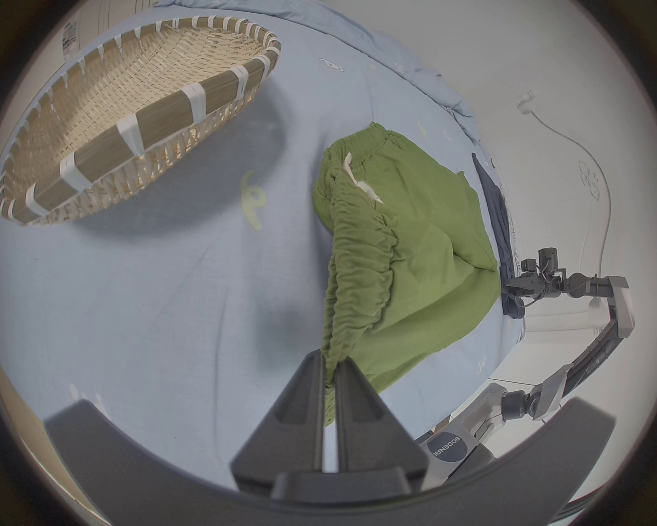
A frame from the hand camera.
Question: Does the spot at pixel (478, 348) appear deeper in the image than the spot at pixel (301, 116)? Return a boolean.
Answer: true

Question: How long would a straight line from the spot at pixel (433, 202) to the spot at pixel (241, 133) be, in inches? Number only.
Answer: 9.2

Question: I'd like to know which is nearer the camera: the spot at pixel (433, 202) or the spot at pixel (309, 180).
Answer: spot at pixel (309, 180)

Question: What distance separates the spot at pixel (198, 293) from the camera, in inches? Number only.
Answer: 4.2

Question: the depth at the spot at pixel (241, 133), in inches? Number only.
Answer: 5.3

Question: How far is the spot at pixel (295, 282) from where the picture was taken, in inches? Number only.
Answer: 5.5

